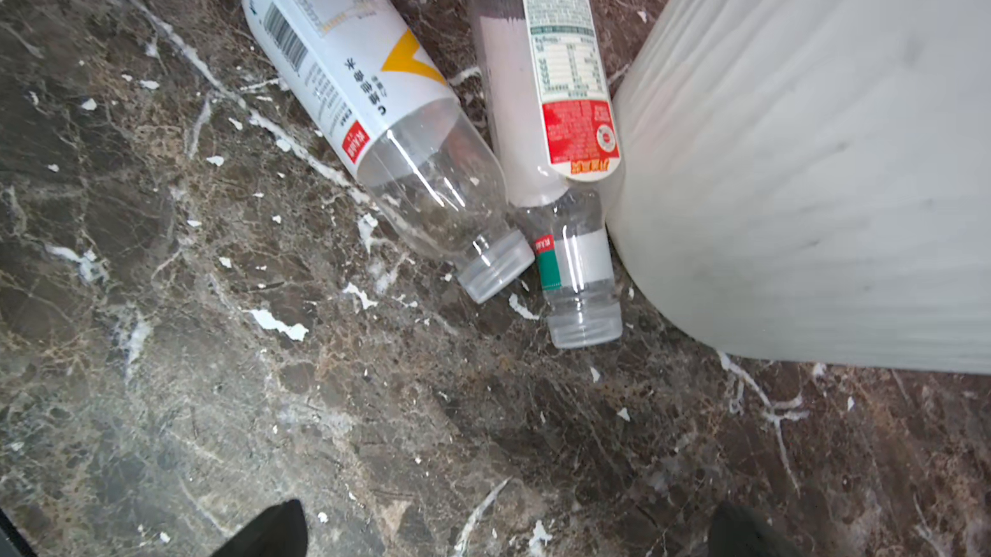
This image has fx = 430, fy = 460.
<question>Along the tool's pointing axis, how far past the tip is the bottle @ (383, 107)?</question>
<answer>About 144mm.</answer>
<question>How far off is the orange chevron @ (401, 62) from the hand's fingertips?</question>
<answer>About 185mm.</answer>
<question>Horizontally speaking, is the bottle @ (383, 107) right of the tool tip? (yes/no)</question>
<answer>no</answer>
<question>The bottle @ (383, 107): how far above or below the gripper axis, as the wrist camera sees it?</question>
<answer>Looks like 67mm up.</answer>
